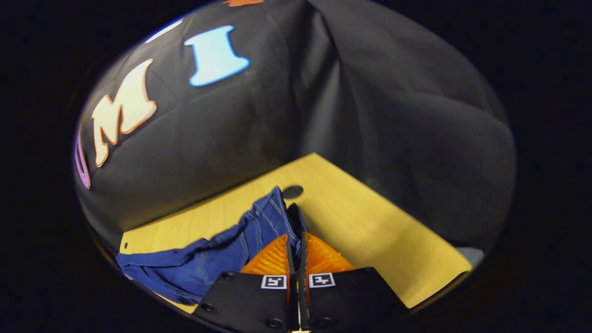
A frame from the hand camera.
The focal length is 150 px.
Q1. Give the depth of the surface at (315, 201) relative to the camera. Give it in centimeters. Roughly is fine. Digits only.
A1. 28

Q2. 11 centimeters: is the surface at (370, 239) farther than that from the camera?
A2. yes

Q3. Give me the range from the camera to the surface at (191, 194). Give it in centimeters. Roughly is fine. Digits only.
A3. 37

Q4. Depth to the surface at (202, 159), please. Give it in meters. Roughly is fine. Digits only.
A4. 0.35

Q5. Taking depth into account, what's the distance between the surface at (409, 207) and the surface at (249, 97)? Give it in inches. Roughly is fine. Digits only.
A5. 27

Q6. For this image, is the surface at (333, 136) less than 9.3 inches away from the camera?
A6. no

